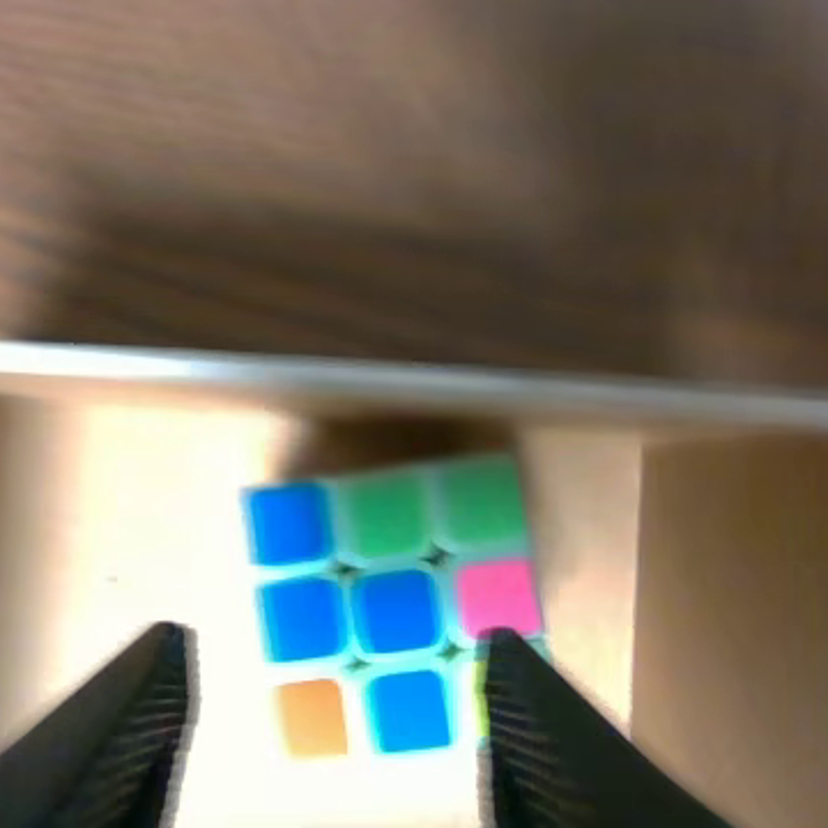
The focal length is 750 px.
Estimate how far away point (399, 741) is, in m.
0.143
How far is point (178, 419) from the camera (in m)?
0.207
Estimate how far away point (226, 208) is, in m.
0.213
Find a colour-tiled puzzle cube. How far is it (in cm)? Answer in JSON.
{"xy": [392, 550], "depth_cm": 14.4}
